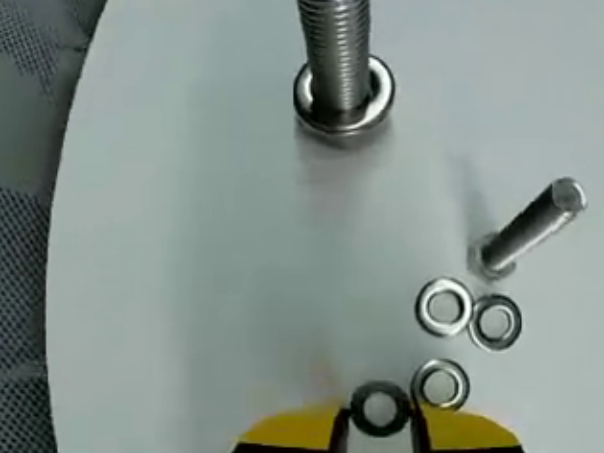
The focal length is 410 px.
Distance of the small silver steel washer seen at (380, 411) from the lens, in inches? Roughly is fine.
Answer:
Around 5 in.
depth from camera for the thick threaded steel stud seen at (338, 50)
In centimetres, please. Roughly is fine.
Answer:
Depth: 11 cm.
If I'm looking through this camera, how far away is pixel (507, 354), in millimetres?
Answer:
Approximately 119 mm.
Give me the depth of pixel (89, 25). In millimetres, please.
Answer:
Roughly 209 mm.
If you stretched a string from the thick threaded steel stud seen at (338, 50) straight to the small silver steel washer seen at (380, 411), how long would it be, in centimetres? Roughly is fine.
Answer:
Best guess: 11 cm.
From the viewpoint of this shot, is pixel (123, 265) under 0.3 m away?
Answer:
Yes
